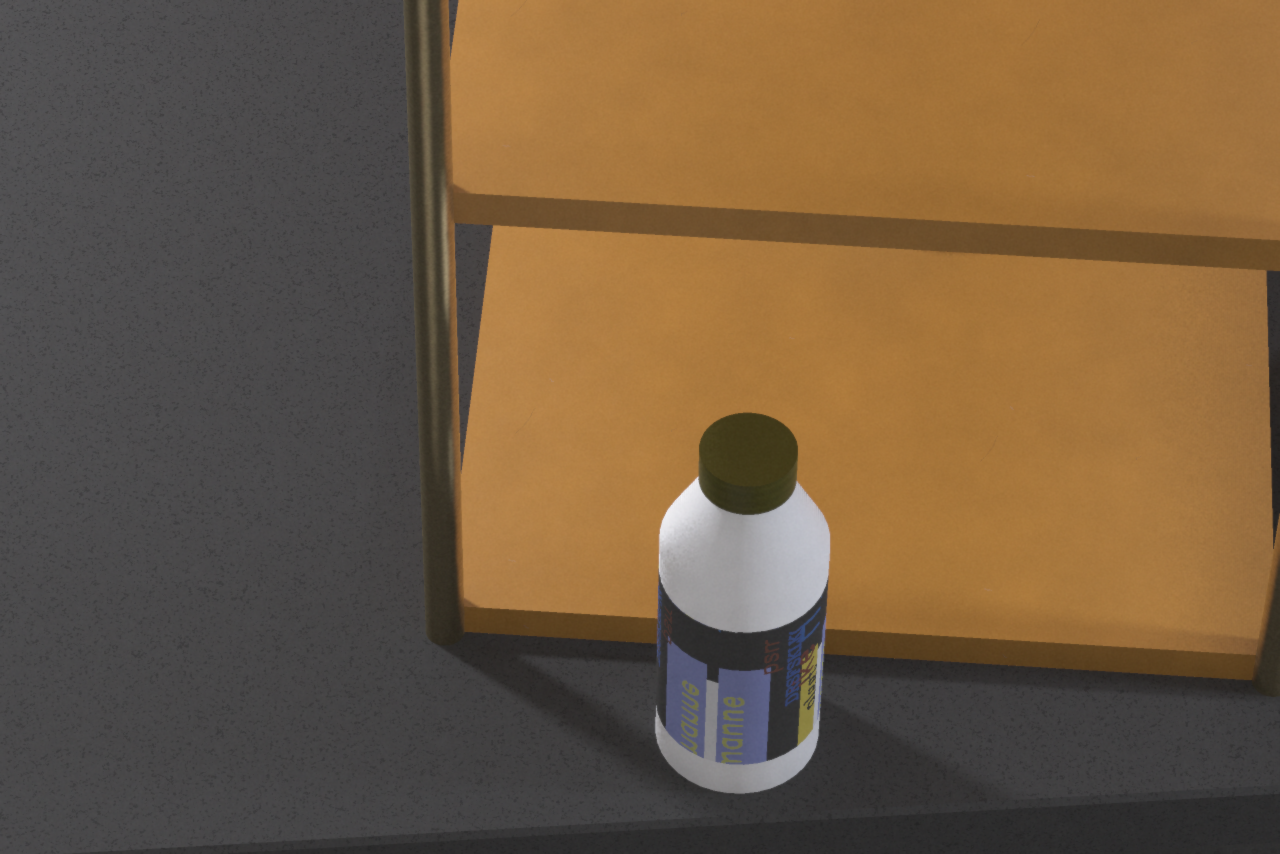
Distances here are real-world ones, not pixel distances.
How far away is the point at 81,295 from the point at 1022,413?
33.1 cm

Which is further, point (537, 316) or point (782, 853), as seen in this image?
point (537, 316)

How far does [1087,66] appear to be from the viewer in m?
1.446

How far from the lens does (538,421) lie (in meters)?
1.604

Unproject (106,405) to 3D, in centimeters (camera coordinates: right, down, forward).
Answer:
(-18.3, -0.7, 162.4)

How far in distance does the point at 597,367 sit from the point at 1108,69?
252mm

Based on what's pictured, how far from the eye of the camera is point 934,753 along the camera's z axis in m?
1.527

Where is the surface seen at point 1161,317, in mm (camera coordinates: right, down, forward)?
(180, -38, 1639)

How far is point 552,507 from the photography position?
157.8cm

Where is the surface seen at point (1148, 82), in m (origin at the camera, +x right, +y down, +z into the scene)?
(0.154, -0.105, 1.441)

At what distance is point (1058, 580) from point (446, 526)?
0.206 m

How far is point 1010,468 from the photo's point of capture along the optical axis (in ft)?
5.222

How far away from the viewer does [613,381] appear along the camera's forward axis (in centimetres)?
161.6

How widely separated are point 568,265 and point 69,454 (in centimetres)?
18.6

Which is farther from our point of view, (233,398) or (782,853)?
(233,398)

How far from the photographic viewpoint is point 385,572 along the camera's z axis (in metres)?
1.575

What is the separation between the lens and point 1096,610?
5.087 feet

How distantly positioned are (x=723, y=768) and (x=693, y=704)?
0.029 meters

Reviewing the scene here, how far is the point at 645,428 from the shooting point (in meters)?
1.602

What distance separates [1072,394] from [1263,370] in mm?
67
